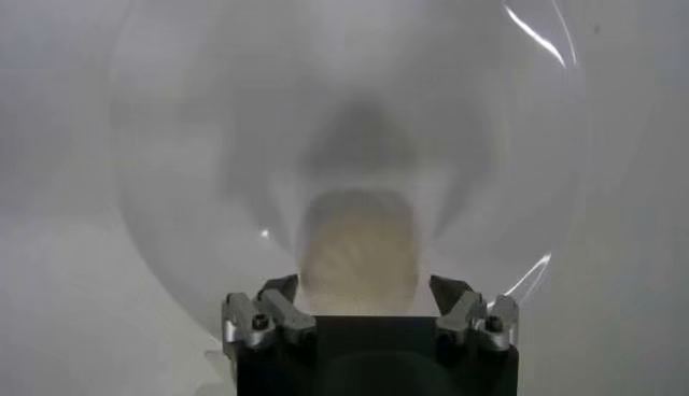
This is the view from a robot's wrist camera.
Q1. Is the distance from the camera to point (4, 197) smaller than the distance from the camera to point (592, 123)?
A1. yes

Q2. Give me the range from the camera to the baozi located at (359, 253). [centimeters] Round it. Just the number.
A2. 26

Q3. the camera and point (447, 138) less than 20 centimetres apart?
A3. no

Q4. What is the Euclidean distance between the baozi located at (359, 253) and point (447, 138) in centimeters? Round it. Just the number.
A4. 10

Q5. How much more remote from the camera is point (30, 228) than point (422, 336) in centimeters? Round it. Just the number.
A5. 8

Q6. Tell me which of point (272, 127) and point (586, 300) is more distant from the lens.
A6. point (586, 300)

